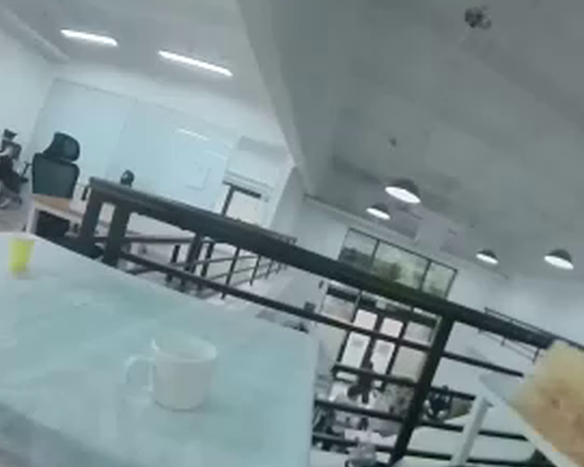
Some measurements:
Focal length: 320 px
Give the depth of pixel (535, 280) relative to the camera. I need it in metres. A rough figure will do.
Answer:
approx. 5.47 m
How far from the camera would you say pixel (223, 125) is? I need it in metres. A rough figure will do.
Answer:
approx. 5.79 m
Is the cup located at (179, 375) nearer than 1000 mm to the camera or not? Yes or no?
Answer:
yes
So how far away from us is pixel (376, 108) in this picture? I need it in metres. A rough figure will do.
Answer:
approx. 4.71 m
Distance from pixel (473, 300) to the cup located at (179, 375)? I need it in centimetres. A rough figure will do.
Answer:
approx. 722 cm
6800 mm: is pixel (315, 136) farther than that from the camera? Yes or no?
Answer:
no
